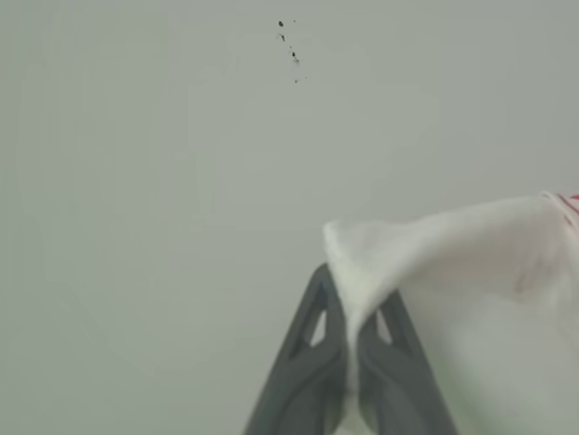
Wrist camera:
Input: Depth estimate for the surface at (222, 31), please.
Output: Roughly 43.7cm.
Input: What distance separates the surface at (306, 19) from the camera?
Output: 44.0cm, roughly.
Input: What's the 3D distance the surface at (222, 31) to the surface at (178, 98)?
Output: approx 6.5cm
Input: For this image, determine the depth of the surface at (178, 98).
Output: 44.1cm, roughly.
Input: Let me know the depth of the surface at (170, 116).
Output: Roughly 44.1cm.
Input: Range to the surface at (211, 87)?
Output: Depth: 44.3cm.
